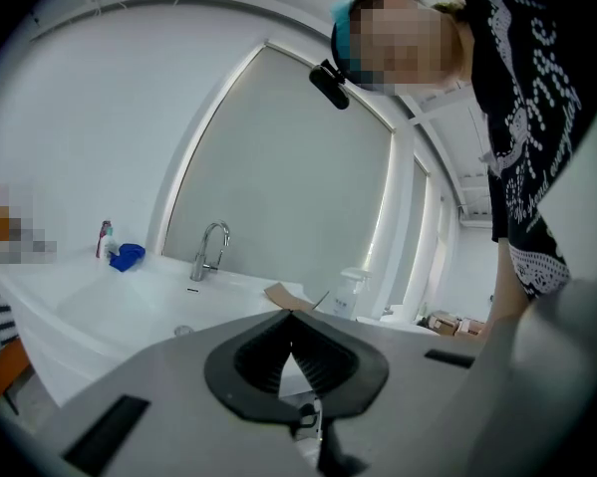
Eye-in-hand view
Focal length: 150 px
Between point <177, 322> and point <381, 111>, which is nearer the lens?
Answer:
Of the two, point <381, 111> and point <177, 322>, the one nearest the camera is point <177, 322>.
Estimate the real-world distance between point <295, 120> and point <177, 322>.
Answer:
Going straight from point <295, 120> to point <177, 322> covers 120.4 cm.
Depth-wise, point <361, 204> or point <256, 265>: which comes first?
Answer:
Comparing how far point <361, 204> and point <256, 265> are from the camera, the nearer is point <256, 265>.
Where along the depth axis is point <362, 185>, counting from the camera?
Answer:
The estimated depth of point <362, 185> from the camera is 117.1 cm.
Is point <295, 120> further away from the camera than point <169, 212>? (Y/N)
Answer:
Y
